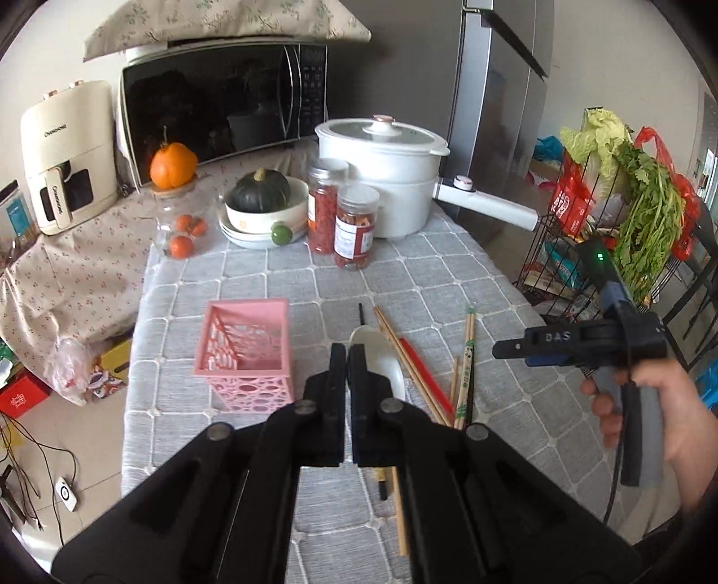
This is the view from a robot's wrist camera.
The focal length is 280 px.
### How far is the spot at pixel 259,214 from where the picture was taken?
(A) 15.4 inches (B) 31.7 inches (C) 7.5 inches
(A)

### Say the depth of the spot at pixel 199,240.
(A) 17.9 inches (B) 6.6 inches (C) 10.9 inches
(A)

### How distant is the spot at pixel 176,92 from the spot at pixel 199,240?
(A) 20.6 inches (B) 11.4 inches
(B)

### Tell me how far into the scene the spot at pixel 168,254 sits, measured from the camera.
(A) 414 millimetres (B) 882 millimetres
(A)

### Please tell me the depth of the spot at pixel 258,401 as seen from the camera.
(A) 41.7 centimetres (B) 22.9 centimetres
(B)

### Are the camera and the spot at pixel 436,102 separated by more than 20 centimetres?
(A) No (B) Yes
(B)

